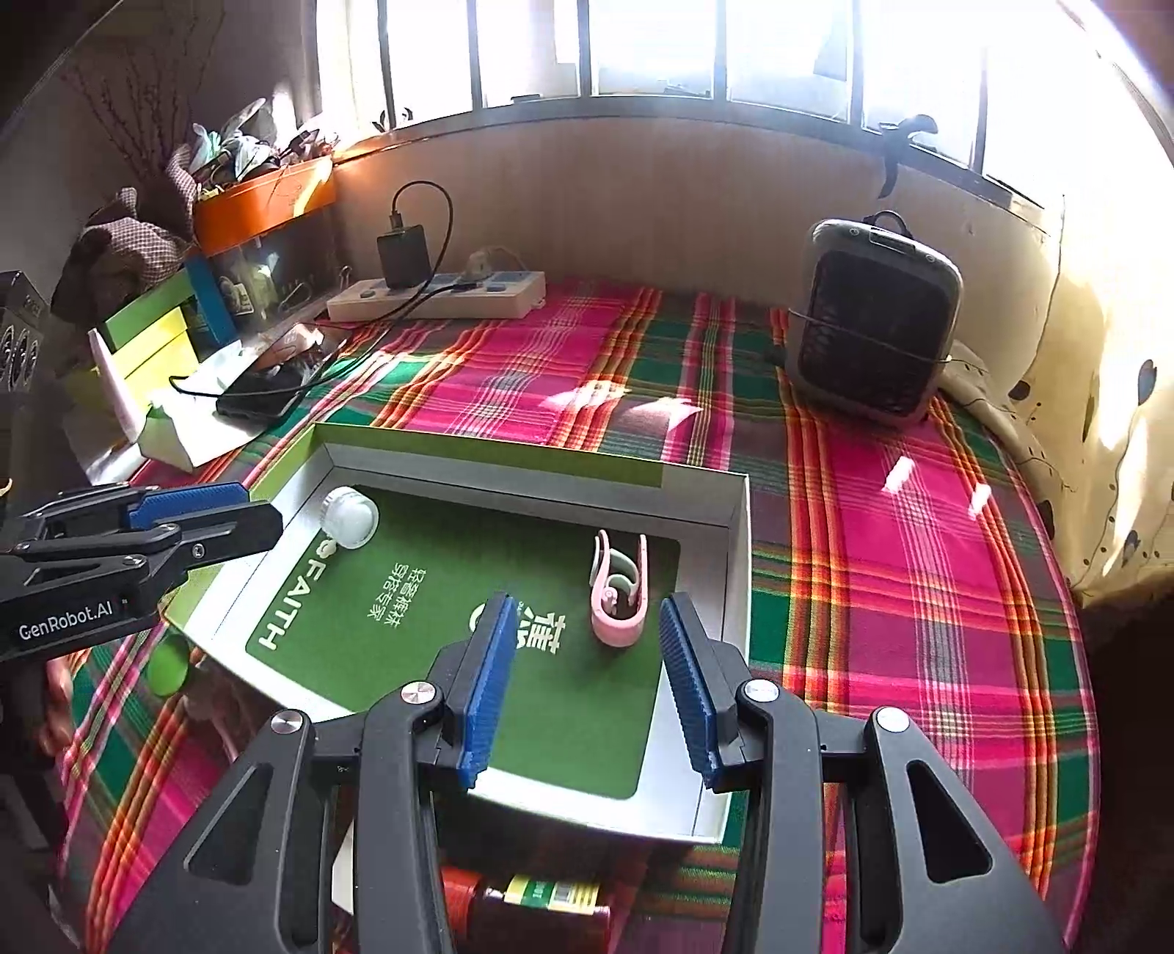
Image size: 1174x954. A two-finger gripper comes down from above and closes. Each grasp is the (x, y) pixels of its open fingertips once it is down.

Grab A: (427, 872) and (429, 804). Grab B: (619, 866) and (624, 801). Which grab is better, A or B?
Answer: B

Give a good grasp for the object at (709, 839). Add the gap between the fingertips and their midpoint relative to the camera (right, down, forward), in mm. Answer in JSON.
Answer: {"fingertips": [[597, 868], [602, 789]], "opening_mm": 29, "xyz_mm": [5, 107, 115]}

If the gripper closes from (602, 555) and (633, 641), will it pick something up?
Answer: No

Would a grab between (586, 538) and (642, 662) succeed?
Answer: Yes

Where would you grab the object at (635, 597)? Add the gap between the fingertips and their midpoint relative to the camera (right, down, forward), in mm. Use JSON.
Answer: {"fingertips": [[563, 592], [669, 597]], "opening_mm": 45, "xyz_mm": [14, 43, 184]}

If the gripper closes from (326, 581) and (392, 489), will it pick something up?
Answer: Yes

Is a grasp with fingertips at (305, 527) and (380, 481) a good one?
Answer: No

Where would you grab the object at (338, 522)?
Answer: [[316, 556], [398, 506]]

